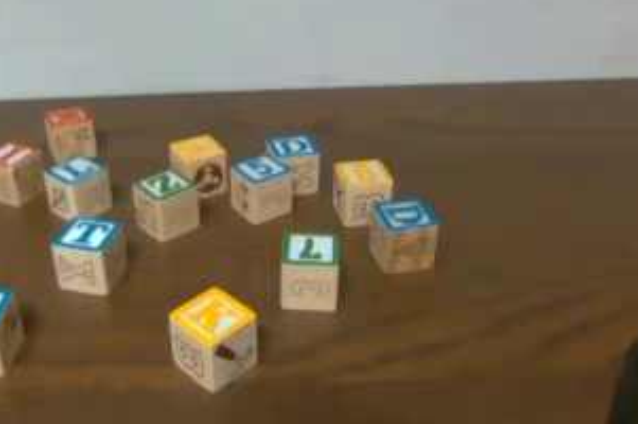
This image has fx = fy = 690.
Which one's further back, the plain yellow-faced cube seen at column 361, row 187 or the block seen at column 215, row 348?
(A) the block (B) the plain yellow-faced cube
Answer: (B)
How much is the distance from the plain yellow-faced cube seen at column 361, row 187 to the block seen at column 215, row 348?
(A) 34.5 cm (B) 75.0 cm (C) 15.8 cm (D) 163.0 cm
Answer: (C)
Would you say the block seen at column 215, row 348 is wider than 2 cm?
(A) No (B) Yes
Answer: (B)
